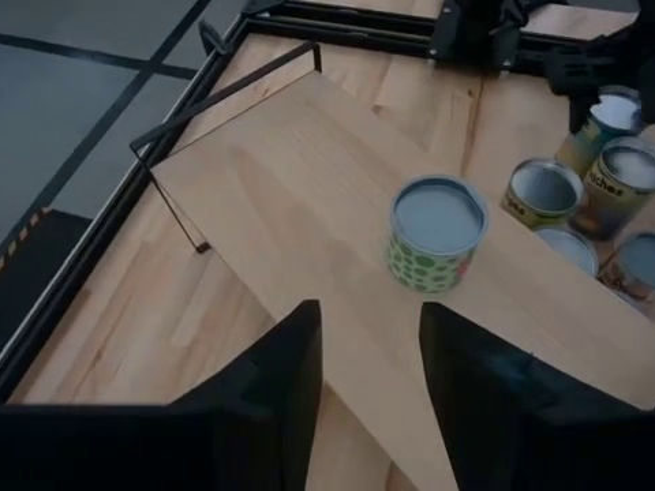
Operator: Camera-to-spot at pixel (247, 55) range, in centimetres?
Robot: 70.7 cm.
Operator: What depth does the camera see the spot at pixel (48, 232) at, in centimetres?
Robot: 161.6 cm.
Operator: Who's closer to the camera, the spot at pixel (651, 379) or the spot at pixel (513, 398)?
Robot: The spot at pixel (513, 398).
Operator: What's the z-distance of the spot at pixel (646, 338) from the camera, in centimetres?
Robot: 29.2 cm.
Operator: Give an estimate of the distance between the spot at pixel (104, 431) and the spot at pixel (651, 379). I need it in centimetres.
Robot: 34.3 cm.
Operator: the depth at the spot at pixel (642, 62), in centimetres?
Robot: 40.3 cm.
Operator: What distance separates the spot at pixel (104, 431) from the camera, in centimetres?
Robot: 3.4 cm.
